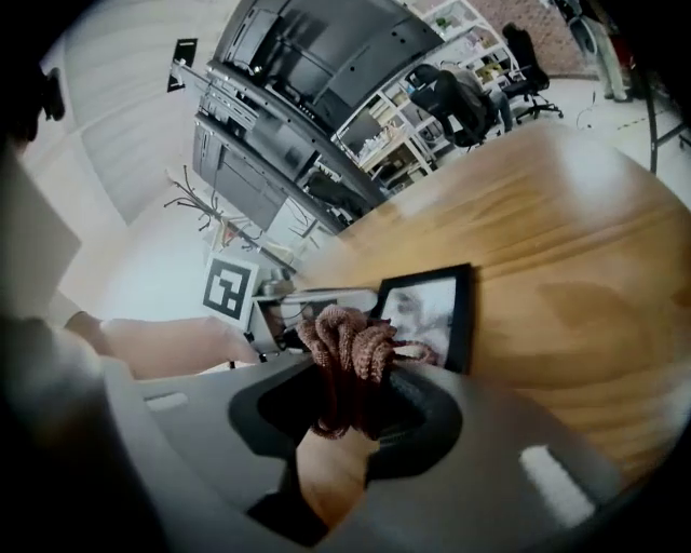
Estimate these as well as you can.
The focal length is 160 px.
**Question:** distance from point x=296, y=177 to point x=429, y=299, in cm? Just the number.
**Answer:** 65

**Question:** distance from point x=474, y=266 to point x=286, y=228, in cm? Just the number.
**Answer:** 224

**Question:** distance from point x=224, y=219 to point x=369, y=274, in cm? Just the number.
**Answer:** 105

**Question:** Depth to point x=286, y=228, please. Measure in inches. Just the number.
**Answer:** 82

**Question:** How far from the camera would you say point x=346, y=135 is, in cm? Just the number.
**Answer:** 217

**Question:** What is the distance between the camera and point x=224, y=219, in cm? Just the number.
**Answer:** 85

